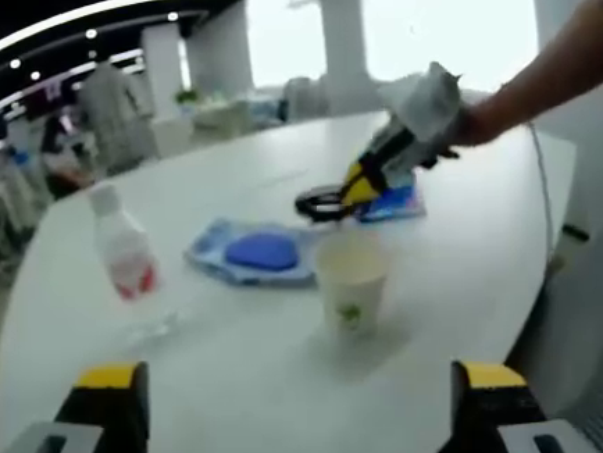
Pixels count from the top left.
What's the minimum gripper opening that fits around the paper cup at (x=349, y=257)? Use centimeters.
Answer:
Approx. 5.6 centimeters
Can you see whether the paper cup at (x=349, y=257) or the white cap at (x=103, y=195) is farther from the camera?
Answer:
The paper cup
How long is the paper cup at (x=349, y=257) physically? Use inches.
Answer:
Approx. 4.1 inches
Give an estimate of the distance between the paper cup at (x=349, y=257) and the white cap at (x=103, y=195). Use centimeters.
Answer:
Approx. 24.1 centimeters
